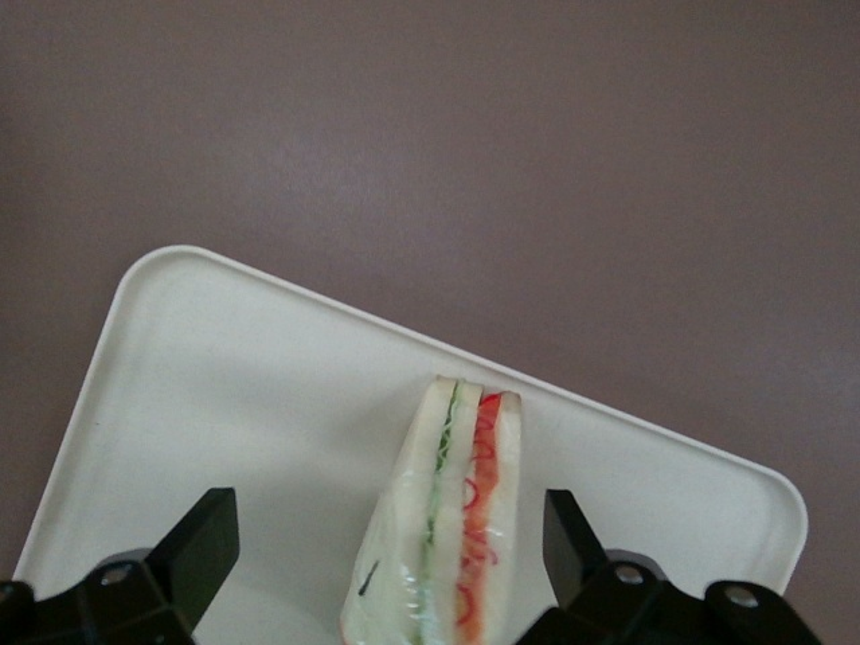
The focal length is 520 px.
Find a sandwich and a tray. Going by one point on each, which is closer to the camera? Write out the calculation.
Sandwich: pixel (450, 526), depth ≈ 20.0 cm
Tray: pixel (243, 390), depth ≈ 26.7 cm
Compare the depths: 20.0 < 26.7
Answer: sandwich
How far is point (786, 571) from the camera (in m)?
0.283
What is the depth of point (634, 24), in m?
0.265
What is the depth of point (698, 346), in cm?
27.7
